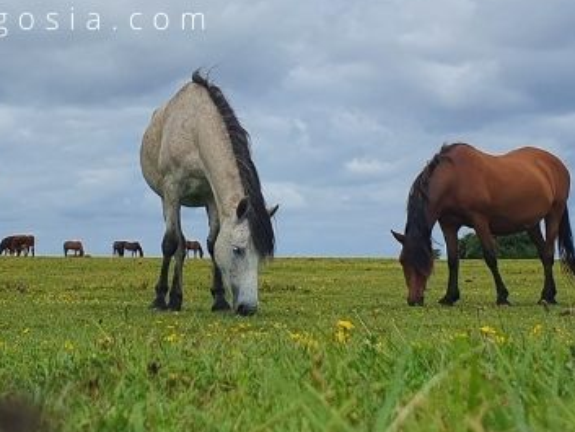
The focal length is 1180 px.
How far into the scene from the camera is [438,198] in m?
16.4

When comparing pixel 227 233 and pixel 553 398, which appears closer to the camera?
pixel 553 398

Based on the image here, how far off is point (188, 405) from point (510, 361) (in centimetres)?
103

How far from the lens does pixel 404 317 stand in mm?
11672

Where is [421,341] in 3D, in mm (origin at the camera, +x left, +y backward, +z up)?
(-515, -4653, -488)

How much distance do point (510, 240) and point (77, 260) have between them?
1926 cm

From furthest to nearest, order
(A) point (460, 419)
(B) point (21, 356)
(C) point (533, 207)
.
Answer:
(C) point (533, 207) > (B) point (21, 356) > (A) point (460, 419)

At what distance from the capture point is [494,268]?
15.9 meters

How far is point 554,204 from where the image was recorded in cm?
1816

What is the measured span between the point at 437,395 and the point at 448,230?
46.8 ft

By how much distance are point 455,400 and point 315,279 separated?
70.9ft

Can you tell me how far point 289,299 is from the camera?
16914 mm

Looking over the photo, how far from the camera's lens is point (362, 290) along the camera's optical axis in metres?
19.5

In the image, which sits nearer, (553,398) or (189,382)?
(553,398)

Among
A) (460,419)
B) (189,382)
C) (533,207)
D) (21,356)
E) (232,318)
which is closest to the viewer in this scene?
(460,419)

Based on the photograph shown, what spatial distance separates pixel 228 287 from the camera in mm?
13679

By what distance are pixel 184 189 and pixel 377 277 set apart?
10.2m

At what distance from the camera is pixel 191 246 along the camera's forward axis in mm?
50215

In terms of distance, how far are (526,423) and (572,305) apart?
12802 mm

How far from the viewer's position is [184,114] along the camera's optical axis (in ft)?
51.3

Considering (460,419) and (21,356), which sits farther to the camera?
(21,356)

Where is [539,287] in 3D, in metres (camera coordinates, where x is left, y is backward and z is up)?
(-4.60, -22.18, -1.32)

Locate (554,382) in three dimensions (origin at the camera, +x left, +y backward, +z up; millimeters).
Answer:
(-665, -3035, -417)
